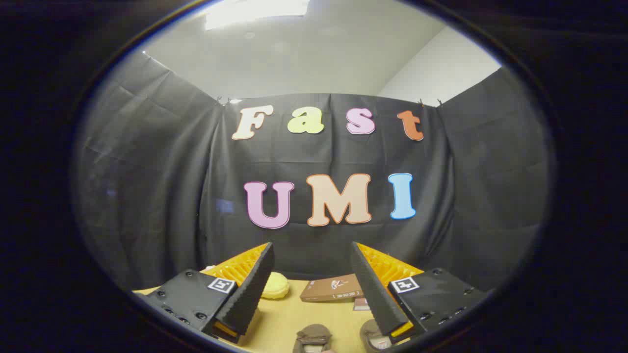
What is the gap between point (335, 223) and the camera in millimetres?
858

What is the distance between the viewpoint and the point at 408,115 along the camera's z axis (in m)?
0.938

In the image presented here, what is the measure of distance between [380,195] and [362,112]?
2.078 feet

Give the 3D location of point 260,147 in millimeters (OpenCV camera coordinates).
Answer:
(-365, -260, 960)

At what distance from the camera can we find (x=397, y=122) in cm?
93.9

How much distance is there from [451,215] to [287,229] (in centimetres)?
106.4

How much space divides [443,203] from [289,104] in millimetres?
1295

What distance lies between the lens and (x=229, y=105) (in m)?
1.025

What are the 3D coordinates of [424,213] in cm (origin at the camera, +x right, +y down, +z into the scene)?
(64.4, 21.3, 80.5)

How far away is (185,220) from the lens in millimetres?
694

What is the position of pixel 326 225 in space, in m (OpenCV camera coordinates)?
(0.047, 0.272, 0.858)

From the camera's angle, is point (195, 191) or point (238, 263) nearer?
point (238, 263)

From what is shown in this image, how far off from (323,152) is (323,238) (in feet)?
1.848

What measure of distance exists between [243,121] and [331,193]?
33.75 inches

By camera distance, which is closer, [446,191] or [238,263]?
[238,263]

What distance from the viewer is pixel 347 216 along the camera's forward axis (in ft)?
2.821

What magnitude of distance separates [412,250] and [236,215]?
43.12 inches

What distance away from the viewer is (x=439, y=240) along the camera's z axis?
75.8cm

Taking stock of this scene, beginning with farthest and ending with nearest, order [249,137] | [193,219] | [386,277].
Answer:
[249,137] > [193,219] > [386,277]

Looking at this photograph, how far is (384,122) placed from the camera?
944mm

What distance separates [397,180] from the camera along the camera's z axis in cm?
87.4

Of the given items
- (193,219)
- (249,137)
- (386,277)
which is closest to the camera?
(386,277)

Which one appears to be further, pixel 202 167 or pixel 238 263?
pixel 202 167
